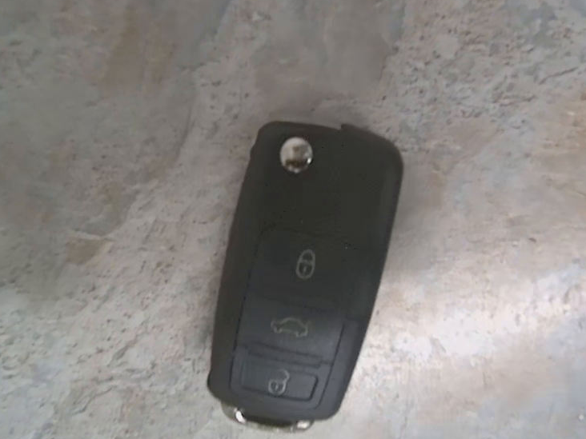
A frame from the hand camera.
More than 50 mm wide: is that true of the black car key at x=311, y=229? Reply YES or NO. NO
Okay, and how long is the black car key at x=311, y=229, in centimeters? around 6.5 cm
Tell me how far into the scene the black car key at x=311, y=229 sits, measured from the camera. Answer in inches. around 4.2 in
